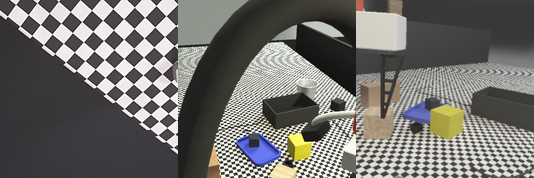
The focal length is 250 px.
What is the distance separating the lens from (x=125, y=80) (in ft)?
0.69

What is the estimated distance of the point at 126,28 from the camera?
190mm

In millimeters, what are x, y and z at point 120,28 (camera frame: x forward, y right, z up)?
(190, 24, 45)

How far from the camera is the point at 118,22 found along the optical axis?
0.617 feet

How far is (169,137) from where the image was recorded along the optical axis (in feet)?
0.78

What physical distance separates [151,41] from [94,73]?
0.05m

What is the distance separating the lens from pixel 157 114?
225mm

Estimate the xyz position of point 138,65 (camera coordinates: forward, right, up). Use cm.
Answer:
(20.4, 4.0, 1.9)

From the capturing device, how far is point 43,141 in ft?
3.99

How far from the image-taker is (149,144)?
1.22 m

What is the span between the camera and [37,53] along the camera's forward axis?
39.92 inches

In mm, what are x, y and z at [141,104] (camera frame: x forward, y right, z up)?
(220, 46, -13)

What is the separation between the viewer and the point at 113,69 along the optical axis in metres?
0.20
